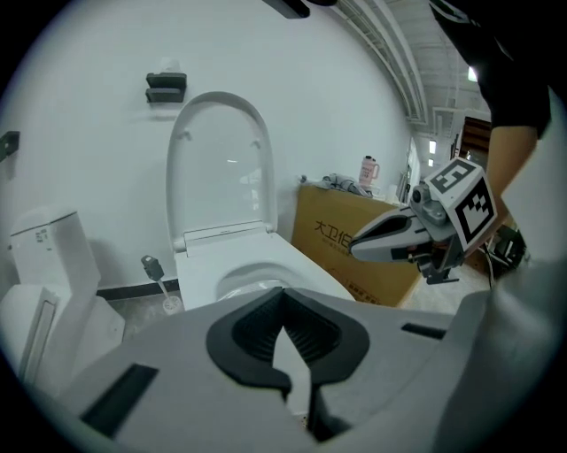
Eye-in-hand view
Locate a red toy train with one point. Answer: I can't find the red toy train in this picture.
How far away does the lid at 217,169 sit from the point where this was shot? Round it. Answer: 41 cm or so.
